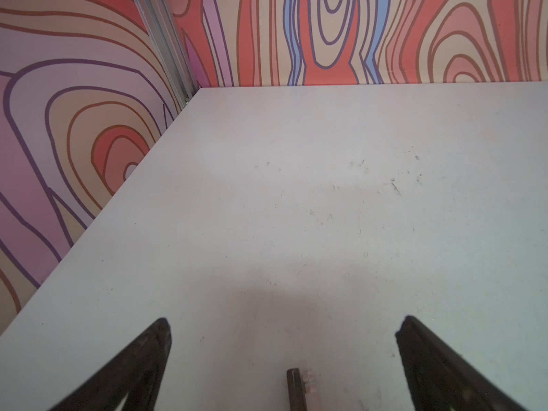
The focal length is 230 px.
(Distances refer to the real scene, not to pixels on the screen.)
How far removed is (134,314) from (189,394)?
74 mm

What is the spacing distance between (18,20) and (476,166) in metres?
0.48

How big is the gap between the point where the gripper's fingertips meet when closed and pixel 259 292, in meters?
0.09

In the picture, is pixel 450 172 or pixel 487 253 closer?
pixel 487 253

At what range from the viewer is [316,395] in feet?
0.44

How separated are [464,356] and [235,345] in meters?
0.14

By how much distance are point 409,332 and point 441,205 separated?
0.16 metres

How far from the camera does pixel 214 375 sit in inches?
5.93

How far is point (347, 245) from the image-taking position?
19.1cm

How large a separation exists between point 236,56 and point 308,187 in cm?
30.7

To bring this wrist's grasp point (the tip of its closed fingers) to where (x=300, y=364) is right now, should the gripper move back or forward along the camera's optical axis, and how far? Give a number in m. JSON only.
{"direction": "forward", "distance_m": 0.052}

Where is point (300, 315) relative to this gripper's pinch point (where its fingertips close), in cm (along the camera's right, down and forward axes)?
(1.6, 2.4, 6.9)

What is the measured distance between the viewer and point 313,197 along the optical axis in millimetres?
228

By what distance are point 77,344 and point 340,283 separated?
0.655ft

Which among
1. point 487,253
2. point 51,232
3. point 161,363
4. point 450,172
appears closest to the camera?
point 161,363

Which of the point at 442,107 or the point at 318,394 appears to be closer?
the point at 318,394

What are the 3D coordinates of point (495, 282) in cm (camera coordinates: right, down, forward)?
(15.7, 5.1, 15.6)

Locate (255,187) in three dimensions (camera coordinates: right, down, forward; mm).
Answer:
(-19, -18, 249)

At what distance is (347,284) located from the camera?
0.17 metres

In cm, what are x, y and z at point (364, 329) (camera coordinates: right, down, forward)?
(6.1, 7.8, 15.2)

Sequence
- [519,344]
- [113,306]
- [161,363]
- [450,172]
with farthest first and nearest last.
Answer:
1. [450,172]
2. [113,306]
3. [519,344]
4. [161,363]

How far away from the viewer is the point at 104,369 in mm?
70

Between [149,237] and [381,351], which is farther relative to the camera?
[149,237]

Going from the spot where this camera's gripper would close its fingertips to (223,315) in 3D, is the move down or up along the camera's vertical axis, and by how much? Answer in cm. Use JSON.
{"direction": "down", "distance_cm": 2.6}

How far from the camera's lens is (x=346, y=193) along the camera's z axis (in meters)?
0.23

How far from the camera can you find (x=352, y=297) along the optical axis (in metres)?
0.17

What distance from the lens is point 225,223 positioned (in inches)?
8.85
